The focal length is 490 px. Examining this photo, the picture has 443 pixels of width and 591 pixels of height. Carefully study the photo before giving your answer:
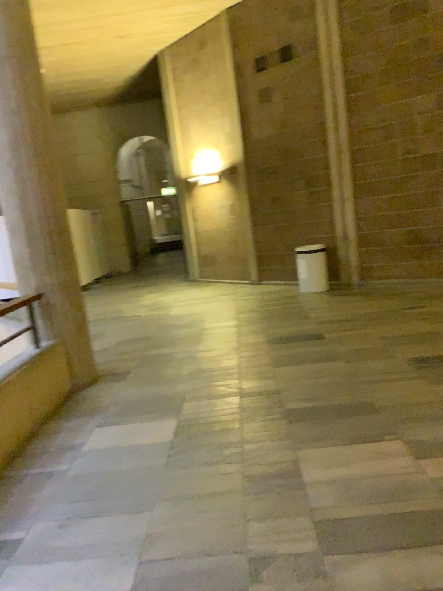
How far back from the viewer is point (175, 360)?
489cm

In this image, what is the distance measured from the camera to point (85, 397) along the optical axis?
4219 millimetres

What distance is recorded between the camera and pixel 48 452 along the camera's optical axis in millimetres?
3252

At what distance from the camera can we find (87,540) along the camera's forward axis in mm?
2264

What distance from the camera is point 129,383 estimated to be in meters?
4.41

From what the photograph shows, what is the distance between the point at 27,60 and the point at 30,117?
51 cm

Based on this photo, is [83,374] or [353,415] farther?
[83,374]

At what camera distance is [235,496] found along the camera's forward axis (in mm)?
2457

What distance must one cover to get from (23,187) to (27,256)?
57cm

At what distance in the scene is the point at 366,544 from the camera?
200 centimetres

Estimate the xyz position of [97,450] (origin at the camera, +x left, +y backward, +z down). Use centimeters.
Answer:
(80, -318, 104)

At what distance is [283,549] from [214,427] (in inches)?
51.1

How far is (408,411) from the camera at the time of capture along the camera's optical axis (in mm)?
3141

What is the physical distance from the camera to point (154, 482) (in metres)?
2.69

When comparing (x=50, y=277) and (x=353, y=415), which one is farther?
(x=50, y=277)

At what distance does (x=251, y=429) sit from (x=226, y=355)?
1.68m

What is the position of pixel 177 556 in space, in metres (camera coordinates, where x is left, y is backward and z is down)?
(0.18, -2.07, 1.12)

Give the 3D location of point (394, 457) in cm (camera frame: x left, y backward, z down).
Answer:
(-93, -262, 89)

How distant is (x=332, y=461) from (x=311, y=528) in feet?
1.89

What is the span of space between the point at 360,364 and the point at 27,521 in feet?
8.96
